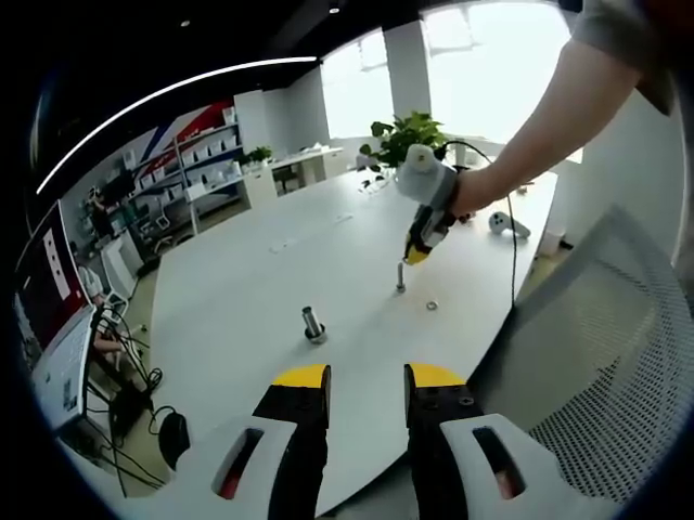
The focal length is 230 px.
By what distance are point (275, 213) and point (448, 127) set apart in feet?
8.047

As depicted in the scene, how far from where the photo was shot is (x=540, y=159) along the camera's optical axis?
20.4cm

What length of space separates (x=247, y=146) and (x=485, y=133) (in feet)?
17.032

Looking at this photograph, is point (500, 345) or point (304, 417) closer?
point (304, 417)

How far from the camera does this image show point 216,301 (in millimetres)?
478

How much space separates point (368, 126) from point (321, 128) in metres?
1.471

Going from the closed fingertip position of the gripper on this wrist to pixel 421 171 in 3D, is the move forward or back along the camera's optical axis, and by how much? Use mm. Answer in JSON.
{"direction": "forward", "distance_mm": 140}

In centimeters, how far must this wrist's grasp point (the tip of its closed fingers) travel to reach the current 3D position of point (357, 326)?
26.2

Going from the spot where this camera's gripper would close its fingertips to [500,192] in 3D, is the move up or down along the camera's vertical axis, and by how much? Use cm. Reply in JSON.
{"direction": "up", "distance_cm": 14.7}

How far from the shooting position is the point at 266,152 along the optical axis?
2.998 m

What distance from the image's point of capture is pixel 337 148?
329.1 centimetres

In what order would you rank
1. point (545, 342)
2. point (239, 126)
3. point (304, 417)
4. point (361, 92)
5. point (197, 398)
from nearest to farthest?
point (304, 417), point (545, 342), point (197, 398), point (361, 92), point (239, 126)

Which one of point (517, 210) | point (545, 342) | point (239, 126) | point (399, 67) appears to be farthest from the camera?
point (239, 126)

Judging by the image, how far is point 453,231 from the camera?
61.5 cm

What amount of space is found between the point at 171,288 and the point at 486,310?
86.9cm

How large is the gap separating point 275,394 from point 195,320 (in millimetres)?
513

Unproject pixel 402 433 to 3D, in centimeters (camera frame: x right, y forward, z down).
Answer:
(4.7, 22.2, 20.6)

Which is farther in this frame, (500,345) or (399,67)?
(399,67)

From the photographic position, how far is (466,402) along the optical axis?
7.1 centimetres

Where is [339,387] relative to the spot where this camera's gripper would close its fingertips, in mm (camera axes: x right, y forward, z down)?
(-31, 164, 121)

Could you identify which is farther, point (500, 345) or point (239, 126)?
point (239, 126)

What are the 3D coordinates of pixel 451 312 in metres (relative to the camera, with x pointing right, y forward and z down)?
(0.153, 0.376, 0.084)

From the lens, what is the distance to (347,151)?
3.992 meters

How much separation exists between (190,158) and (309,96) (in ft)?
10.188

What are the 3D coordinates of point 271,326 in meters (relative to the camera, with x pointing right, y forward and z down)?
(-0.174, 0.398, 0.117)

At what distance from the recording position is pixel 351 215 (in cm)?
79.7

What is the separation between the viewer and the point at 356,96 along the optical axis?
328.1 centimetres
